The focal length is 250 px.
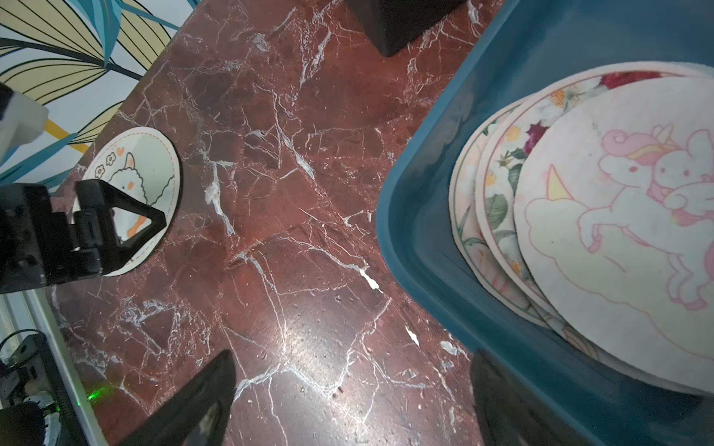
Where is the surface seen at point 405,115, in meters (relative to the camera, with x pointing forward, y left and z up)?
(0.239, -0.053, 0.092)

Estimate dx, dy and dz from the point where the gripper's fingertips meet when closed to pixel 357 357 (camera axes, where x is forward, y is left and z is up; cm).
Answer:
(11.6, -0.5, -5.8)

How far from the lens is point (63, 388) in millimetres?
280

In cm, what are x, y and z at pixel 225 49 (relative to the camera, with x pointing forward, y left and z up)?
(32.1, 16.0, 20.3)

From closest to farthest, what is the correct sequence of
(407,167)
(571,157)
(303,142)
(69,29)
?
(407,167) < (571,157) < (303,142) < (69,29)

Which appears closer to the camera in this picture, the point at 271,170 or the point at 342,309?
the point at 342,309

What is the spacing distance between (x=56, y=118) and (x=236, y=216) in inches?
13.86

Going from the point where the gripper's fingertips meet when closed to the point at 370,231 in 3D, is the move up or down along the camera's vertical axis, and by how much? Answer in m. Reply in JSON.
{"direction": "up", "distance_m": 0.041}

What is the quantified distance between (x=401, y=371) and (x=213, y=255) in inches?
8.38

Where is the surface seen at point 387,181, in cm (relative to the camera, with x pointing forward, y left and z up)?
(15.5, -2.3, 2.2)

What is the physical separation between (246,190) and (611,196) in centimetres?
30.5

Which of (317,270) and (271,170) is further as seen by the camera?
(271,170)

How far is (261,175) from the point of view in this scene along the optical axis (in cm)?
27.0

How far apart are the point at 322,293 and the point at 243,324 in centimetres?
8.6

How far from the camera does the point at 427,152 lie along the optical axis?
167 mm

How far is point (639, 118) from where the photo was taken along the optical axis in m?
0.17

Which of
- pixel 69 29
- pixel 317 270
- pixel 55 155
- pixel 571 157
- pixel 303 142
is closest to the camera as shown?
pixel 571 157

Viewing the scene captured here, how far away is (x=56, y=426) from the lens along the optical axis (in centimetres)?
26.5

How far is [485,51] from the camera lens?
15.4 cm

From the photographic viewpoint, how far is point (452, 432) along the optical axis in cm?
18.4

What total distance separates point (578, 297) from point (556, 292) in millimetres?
12

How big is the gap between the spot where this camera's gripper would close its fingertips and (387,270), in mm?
127

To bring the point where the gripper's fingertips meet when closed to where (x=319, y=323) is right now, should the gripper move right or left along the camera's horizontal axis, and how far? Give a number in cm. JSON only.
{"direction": "left", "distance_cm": 2.8}

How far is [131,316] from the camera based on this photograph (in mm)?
280

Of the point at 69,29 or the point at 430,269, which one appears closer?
the point at 430,269

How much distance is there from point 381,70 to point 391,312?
0.716ft

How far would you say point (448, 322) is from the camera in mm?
132
